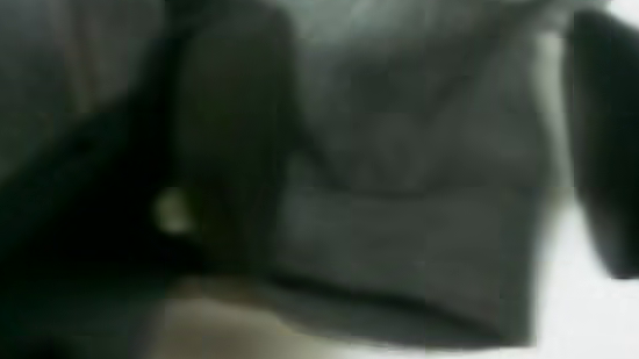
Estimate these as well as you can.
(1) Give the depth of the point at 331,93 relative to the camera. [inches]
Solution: The z-distance from the camera to the point at 331,93 is 4.6 inches.
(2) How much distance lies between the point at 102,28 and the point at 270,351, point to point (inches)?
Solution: A string stretched from the point at 102,28 to the point at 270,351 would measure 3.3 inches.
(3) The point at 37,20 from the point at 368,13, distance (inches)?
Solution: From the point at 37,20 to the point at 368,13 it is 2.3 inches.
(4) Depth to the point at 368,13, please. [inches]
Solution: The z-distance from the camera to the point at 368,13 is 4.3 inches.
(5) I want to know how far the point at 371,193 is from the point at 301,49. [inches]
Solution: The real-world distance between the point at 371,193 and the point at 301,49 is approximately 1.2 inches.
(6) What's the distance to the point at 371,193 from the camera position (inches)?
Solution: The point at 371,193 lies at roughly 4.8 inches from the camera.
